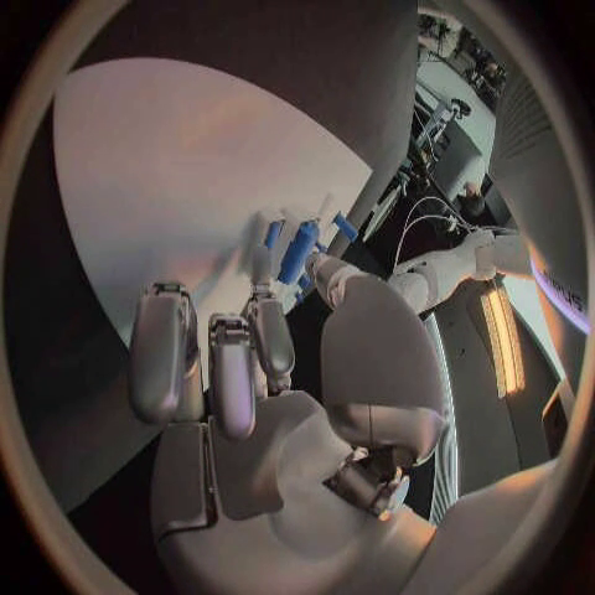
Q: How far is the bar located at <296, 252> from where the picture was taken, in meters? No need to be exact.
A: about 0.16 m
Q: Tell me whether point <288, 203> is closer to the camera than point <378, 150>. Yes or no?
A: yes
Q: Point <228, 200> is how far from the camera, in meters? No need to be exact.
A: about 0.09 m
Q: If I'm looking through this camera, how far away is point <182, 176>, in meters? No need to be exact.
A: about 0.06 m
Q: Can you tell me whether point <226, 143> or point <239, 234> is closer to the camera?
A: point <226, 143>
Q: For this image, determine the depth of point <274, 155>. I need it in meters. No need to be exact.
A: about 0.09 m
Q: Length of the straight line joining the bar located at <296, 252> and point <182, 176>, in meters? No need to be exact.
A: about 0.12 m
